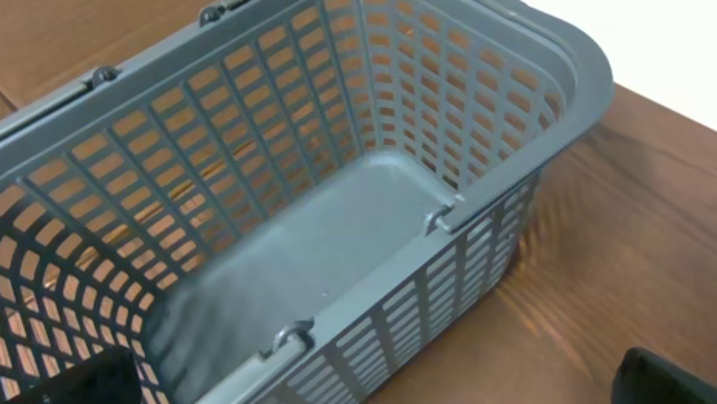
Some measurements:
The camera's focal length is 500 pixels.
Prompt: which is deeper the spot at pixel (546,279) or the spot at pixel (543,165)
Use a full sentence.
Response: Of the two, the spot at pixel (546,279) and the spot at pixel (543,165), the farther is the spot at pixel (546,279).

Prompt: Given the spot at pixel (97,323) and the spot at pixel (85,84), return the one closer to the camera. Use a full sentence.
Response: Between the spot at pixel (97,323) and the spot at pixel (85,84), the one that comes first in depth is the spot at pixel (85,84).

Prompt: Does the spot at pixel (636,315) fall at a range of less than 100cm from the camera?
Response: Yep.

Prompt: Camera-to-spot at pixel (683,228) range? Tell me briefly.
Response: The depth at the spot at pixel (683,228) is 52.9cm.

Prompt: Taking depth into account, what's the distance between the spot at pixel (636,315) and the spot at pixel (85,84)? Use a full sentence.
Response: The Euclidean distance from the spot at pixel (636,315) to the spot at pixel (85,84) measures 52.8cm.

Prompt: please estimate depth for the spot at pixel (481,392)
Use a full sentence.
Response: In this image, the depth of the spot at pixel (481,392) is roughly 47.2cm.

Prompt: How far apart are the spot at pixel (683,228) and the spot at pixel (546,279) in real space, point to point? Use a full sentence.
Response: In the real scene, the spot at pixel (683,228) and the spot at pixel (546,279) are separated by 16.2cm, point to point.

